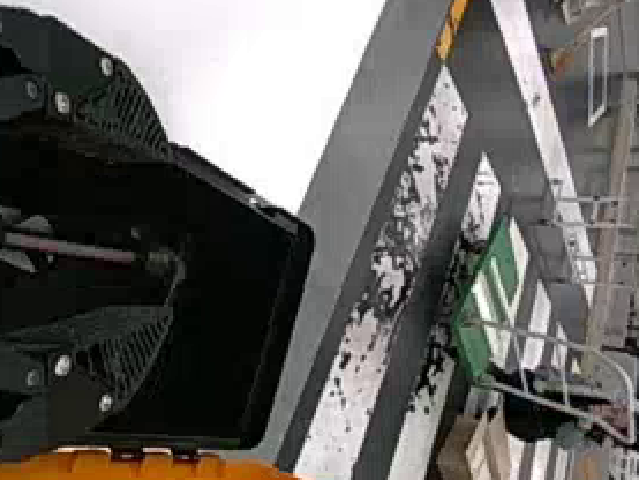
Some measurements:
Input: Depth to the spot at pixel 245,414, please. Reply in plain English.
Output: 0.37 m or so.
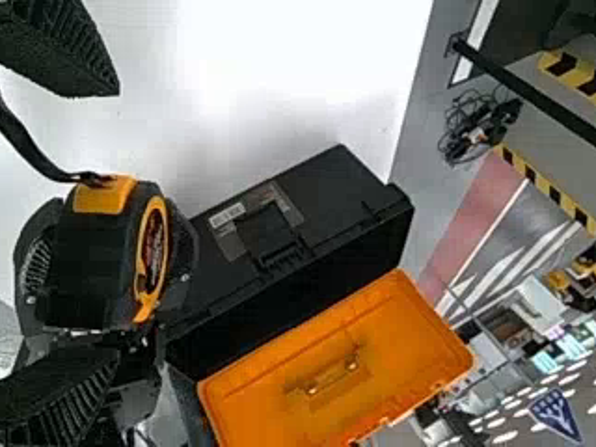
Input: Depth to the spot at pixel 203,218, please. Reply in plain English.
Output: 0.54 m or so.
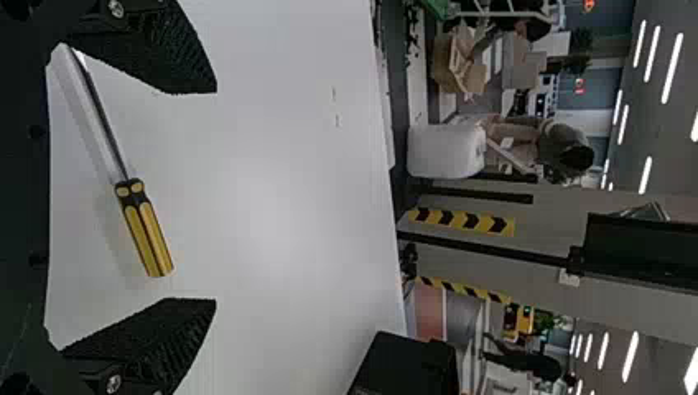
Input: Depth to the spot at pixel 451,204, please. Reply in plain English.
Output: 2.79 m or so.
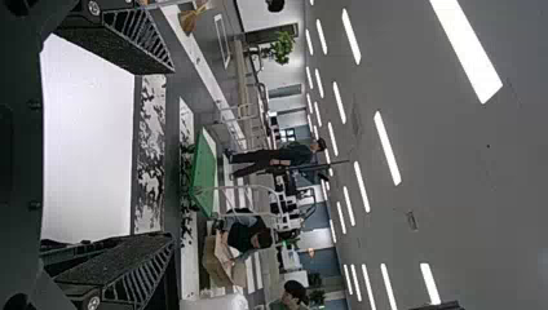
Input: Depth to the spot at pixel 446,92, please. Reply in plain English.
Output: 2.77 m or so.
